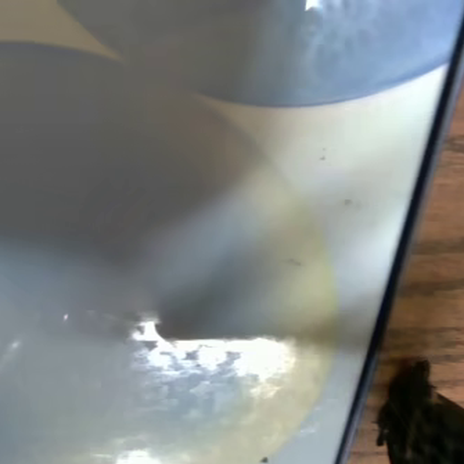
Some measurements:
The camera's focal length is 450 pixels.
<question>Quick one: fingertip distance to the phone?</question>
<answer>5.6cm</answer>
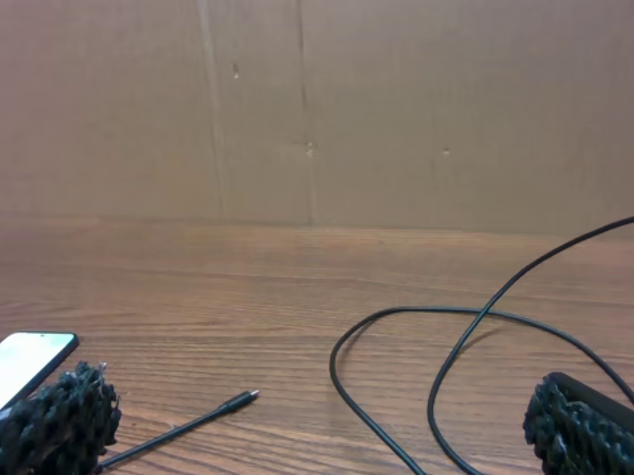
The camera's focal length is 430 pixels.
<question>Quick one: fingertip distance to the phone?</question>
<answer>41.0cm</answer>
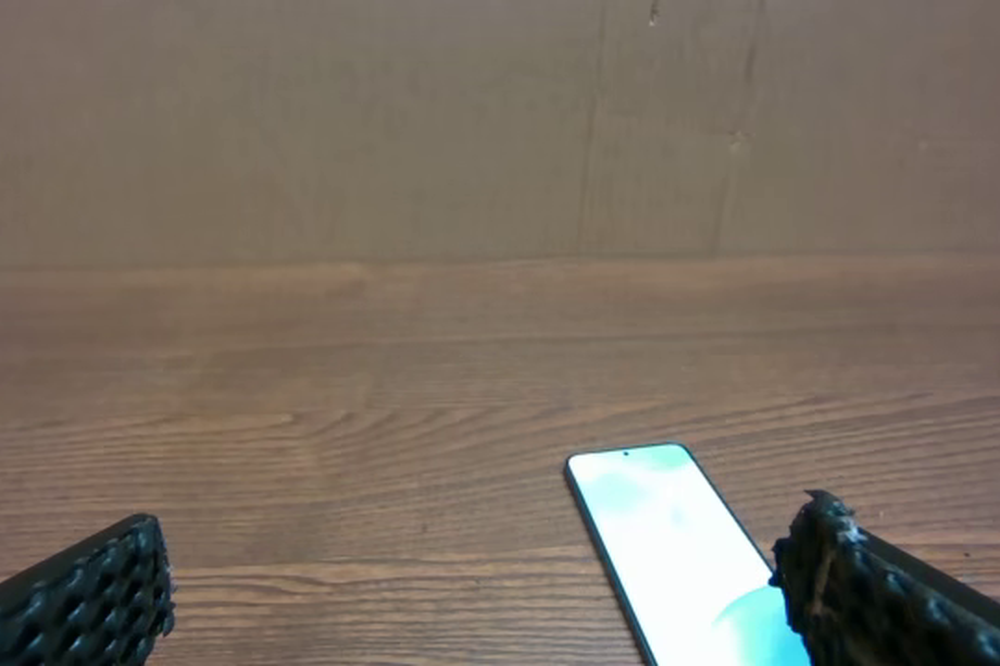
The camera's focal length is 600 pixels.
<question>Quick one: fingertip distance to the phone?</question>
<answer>22.8cm</answer>
